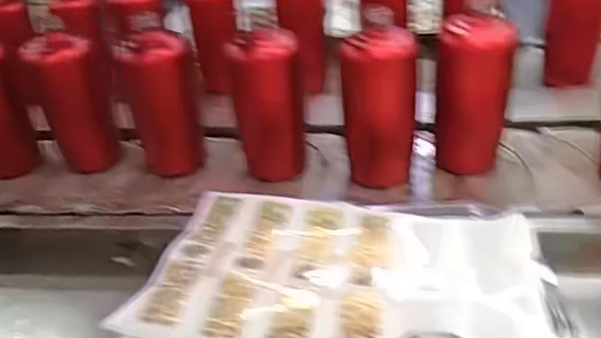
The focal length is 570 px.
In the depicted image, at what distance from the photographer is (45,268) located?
22.77 inches

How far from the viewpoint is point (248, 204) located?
538mm

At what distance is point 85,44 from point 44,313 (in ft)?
1.06

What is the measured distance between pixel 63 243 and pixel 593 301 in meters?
0.51

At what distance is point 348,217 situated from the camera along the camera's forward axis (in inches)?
20.67

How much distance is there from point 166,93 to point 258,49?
124 millimetres

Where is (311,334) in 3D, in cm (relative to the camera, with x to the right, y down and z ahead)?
(0.8, 11.7, 39.8)

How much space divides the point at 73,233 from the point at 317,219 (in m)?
0.27

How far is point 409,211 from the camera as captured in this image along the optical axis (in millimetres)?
524

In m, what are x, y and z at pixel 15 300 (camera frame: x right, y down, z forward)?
(-0.275, 0.127, 0.545)

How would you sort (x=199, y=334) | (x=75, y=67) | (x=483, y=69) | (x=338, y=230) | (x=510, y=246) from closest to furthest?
(x=199, y=334), (x=510, y=246), (x=338, y=230), (x=483, y=69), (x=75, y=67)

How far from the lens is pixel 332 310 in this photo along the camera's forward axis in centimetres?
42.4

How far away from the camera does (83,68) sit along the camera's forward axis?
0.67 m

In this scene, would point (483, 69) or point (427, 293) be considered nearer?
point (427, 293)

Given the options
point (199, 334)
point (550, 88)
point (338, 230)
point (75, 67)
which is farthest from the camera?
point (550, 88)

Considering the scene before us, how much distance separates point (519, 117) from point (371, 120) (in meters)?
0.21

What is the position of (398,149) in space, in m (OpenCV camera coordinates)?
(0.106, -0.021, 0.610)

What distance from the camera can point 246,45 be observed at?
59.7 cm

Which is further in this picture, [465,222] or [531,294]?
[465,222]

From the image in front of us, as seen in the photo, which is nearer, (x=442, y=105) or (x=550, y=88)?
(x=442, y=105)

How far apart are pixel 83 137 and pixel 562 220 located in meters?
0.55

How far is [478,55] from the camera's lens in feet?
1.89

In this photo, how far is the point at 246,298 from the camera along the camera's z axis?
0.44m
